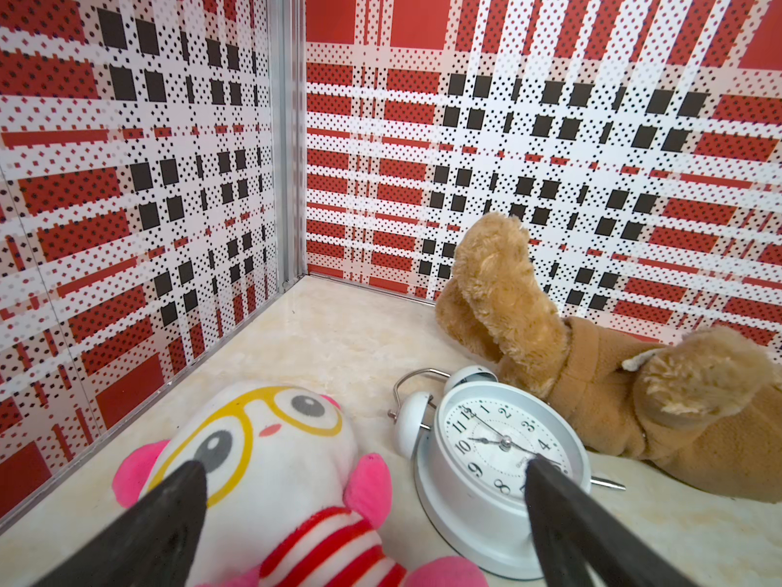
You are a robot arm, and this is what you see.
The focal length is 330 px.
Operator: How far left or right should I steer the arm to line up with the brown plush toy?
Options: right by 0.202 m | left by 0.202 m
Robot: right by 0.202 m
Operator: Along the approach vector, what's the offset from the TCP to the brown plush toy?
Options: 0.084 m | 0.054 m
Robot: 0.084 m
